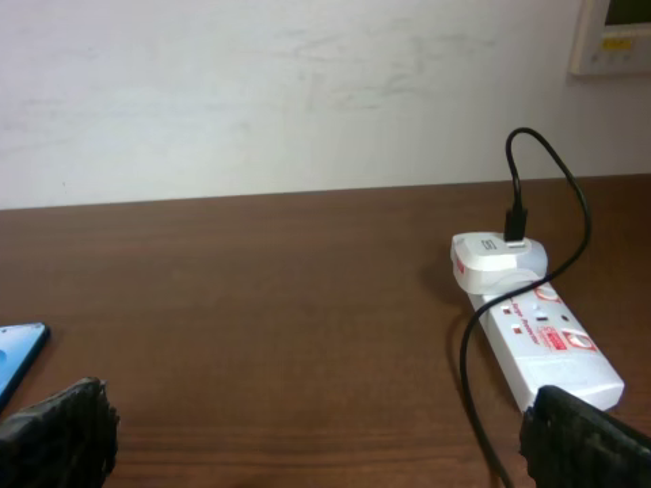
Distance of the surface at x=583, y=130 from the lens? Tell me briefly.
That's 594mm.
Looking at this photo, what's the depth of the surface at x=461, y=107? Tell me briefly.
Approximately 575mm.
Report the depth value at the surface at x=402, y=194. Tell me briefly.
The surface at x=402, y=194 sits about 600mm away.
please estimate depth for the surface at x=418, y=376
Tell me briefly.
Estimated at 321mm.
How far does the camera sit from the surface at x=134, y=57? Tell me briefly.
The depth is 532mm.
